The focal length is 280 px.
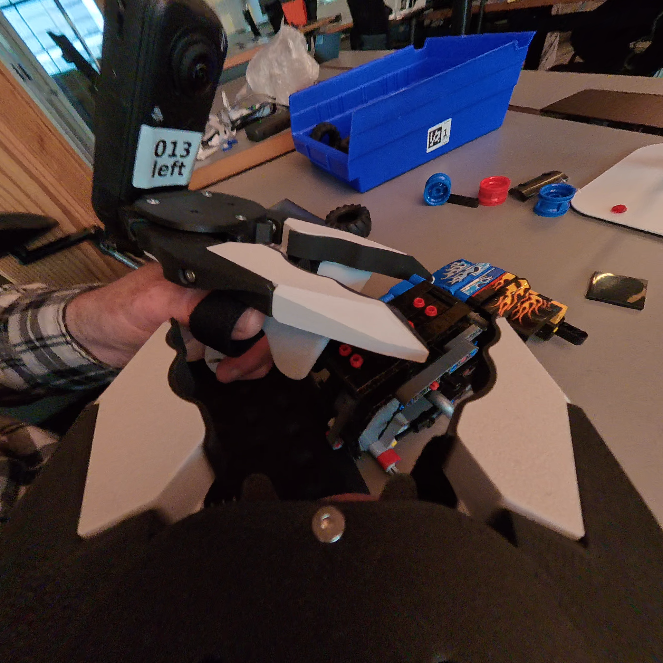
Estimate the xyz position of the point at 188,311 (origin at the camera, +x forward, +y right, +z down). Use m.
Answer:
(0.145, -0.075, -0.010)

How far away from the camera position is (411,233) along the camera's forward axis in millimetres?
325

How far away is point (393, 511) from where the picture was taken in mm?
51

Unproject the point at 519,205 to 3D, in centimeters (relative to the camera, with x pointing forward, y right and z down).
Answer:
(31.3, 21.1, -14.1)

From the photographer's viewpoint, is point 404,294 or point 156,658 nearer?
point 156,658

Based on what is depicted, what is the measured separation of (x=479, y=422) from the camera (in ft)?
0.240

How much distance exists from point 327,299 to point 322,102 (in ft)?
1.745

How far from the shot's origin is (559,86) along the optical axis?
0.493 meters

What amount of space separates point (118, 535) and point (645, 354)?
0.283 meters

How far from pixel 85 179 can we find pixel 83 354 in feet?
1.547

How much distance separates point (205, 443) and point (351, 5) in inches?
118.85

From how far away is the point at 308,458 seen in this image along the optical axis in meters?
0.172

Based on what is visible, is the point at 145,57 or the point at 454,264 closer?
the point at 145,57

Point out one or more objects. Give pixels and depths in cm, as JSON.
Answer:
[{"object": "black tyre", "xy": [349, 219], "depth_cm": 34.8}, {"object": "blue bin", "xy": [405, 107], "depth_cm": 34.9}, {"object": "black tile", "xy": [617, 290], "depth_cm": 21.7}, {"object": "red hub", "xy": [494, 190], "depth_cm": 31.0}]

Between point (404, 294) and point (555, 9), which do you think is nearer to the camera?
point (404, 294)

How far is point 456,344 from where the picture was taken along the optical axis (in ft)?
0.441

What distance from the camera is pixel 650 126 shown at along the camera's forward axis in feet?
1.162

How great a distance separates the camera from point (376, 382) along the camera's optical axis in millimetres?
124
